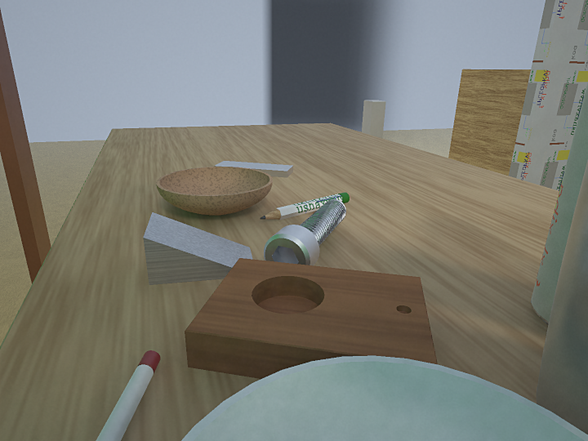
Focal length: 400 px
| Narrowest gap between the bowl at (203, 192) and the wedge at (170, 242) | 0.042 metres |
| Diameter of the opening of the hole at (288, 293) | 0.036 metres |
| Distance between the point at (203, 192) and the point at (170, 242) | 0.163 metres |
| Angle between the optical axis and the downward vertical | 69 deg |
